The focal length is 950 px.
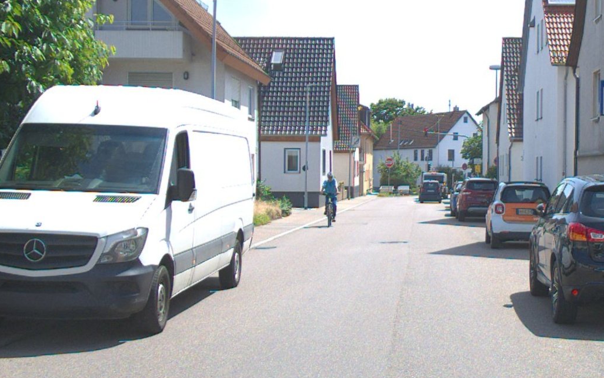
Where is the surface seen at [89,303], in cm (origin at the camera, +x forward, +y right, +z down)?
(928, -199, 103)

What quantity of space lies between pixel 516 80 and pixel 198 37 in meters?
26.2

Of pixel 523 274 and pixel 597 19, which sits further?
pixel 597 19

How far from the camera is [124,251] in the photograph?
960 cm

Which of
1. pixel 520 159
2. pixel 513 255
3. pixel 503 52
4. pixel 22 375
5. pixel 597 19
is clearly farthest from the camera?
pixel 503 52

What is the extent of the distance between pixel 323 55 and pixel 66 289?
48.4m

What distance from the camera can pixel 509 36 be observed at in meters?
55.3

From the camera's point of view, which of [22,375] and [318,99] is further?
[318,99]

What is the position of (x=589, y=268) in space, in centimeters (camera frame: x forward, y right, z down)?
(980, 303, 81)

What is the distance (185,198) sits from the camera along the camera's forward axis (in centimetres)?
1040

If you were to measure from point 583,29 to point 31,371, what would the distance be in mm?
24174

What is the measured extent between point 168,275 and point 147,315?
538mm

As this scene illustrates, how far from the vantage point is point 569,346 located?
887 centimetres

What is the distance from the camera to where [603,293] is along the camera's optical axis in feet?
32.0

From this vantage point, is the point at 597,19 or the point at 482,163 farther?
the point at 482,163

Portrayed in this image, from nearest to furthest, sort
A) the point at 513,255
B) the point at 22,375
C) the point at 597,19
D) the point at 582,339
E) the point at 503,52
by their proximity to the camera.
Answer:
the point at 22,375, the point at 582,339, the point at 513,255, the point at 597,19, the point at 503,52

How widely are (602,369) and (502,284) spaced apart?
6602mm

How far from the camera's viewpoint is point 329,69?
56248mm

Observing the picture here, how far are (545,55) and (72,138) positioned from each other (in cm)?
3066

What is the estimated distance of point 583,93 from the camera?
28.9 metres

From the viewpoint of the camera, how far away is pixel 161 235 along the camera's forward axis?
32.8ft

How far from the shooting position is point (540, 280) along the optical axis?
12.6 m

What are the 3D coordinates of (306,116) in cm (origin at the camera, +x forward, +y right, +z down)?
(5433, 24, -394)
